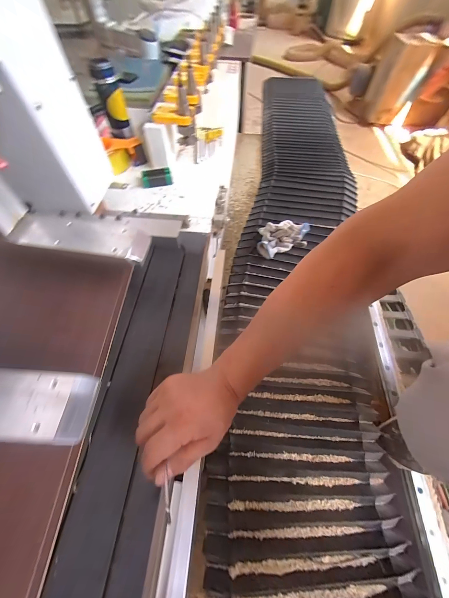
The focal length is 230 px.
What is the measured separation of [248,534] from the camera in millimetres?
405

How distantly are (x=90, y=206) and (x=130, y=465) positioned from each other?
492mm

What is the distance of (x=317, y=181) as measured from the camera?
2.877 ft

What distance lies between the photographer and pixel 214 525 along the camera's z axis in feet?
1.36

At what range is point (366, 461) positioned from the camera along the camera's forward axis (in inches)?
18.23

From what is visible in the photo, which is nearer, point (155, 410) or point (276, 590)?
point (155, 410)

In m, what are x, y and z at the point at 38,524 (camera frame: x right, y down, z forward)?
(-0.363, 0.438, 0.444)

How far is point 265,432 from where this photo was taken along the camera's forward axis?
19.11 inches

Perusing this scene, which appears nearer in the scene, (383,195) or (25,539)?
(25,539)

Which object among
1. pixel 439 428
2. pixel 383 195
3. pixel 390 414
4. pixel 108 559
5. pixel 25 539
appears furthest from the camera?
pixel 383 195

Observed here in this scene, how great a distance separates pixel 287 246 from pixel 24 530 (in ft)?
2.88

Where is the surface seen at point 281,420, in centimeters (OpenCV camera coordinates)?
(12.2, 26.4, 49.4)

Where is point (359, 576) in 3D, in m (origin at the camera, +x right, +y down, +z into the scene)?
(0.222, 0.457, 0.376)

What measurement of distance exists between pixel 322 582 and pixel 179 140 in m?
0.98

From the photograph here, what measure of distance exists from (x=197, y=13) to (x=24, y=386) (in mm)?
1696

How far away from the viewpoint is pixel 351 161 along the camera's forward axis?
7.189ft

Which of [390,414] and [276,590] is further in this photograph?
[390,414]

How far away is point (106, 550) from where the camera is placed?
0.27 m

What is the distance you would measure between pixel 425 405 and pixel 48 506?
692mm

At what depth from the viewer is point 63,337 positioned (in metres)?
0.36

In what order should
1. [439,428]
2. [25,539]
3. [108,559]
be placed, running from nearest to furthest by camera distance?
[439,428] → [108,559] → [25,539]

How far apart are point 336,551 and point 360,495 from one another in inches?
3.83

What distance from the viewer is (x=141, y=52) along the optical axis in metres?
1.06
